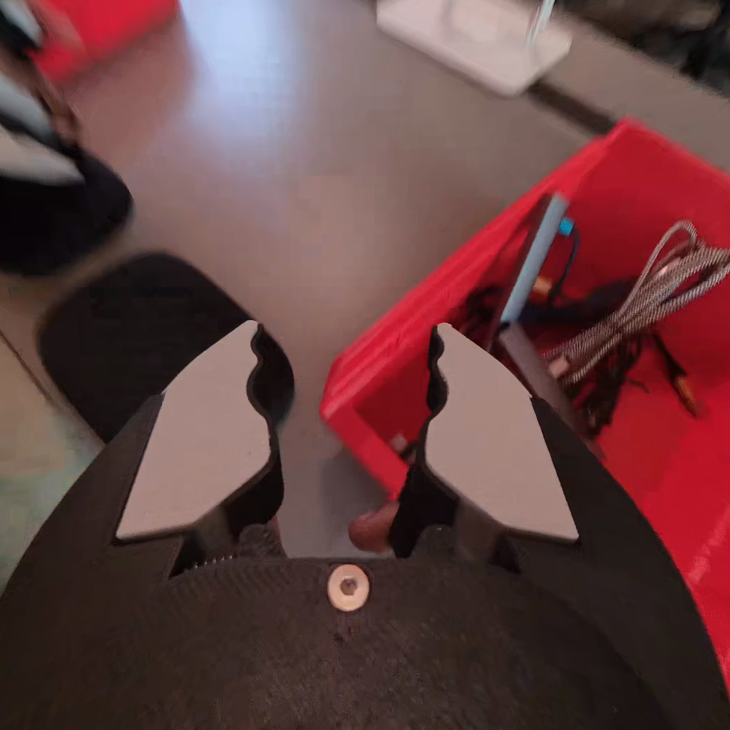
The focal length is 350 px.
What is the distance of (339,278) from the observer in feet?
0.98

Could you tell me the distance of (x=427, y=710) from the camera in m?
0.04

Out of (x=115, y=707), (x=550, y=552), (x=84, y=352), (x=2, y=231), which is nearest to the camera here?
(x=115, y=707)

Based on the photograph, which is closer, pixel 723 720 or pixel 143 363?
pixel 723 720

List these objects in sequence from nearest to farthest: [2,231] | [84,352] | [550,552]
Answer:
[550,552] → [84,352] → [2,231]

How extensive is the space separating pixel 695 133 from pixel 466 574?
0.59 metres

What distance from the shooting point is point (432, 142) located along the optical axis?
367 millimetres

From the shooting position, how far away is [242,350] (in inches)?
4.15

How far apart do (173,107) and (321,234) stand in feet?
0.75

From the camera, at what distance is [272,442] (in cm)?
7.7

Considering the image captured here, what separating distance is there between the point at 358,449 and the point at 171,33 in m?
0.54

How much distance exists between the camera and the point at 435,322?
24.6cm

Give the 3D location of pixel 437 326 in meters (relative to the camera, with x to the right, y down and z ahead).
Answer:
(0.025, -0.014, 0.123)

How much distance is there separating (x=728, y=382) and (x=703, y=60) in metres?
2.00

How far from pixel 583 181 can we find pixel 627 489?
0.761 feet

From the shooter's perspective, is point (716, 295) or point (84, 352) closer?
point (84, 352)

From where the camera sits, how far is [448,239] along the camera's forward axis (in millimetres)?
325

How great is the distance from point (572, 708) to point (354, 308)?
26.3 cm

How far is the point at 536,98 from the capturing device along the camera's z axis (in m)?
0.41

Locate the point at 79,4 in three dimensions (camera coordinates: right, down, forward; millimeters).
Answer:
(-297, -374, 328)

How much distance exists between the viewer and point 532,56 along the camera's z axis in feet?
1.41

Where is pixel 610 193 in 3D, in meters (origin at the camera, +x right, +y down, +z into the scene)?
(0.190, -0.134, 0.275)

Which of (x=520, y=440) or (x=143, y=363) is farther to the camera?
(x=143, y=363)
